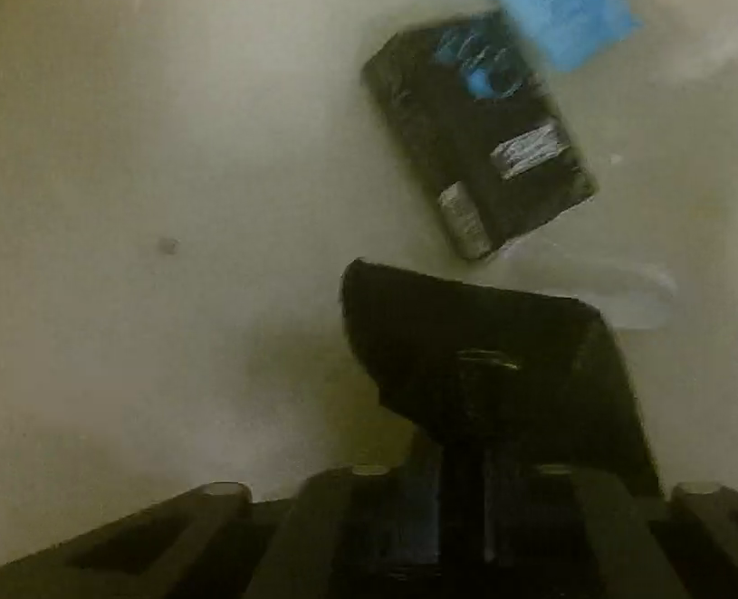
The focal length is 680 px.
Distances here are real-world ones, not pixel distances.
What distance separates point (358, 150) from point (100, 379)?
10.0cm

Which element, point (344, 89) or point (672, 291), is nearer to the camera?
point (344, 89)

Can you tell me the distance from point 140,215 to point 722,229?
0.261 meters

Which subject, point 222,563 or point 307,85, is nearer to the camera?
point 222,563

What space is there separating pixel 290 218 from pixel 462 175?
0.167 feet

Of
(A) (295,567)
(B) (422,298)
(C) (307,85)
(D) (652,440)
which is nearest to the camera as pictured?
(A) (295,567)

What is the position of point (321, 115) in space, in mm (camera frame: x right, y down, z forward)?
(-15, -54, 195)

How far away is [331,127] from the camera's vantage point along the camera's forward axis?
196 mm

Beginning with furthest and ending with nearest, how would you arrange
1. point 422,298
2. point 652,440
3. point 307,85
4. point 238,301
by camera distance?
point 652,440 > point 307,85 > point 238,301 > point 422,298

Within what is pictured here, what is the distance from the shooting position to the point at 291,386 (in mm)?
174

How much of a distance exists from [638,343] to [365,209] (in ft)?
0.404

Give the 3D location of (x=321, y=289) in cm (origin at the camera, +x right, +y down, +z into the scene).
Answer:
(-1.3, -0.3, 18.4)

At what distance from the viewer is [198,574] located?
0.248 feet

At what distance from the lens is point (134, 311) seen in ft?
0.519

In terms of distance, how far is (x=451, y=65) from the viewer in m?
0.189

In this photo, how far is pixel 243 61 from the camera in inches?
7.28

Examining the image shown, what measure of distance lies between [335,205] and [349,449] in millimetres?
68

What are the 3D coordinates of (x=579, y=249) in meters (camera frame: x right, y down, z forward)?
(0.077, -0.018, 0.236)

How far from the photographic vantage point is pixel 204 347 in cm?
16.6

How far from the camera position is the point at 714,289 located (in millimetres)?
276

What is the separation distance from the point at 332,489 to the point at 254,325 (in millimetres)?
82

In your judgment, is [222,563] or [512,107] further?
[512,107]

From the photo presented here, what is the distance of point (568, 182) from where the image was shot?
20.3 cm
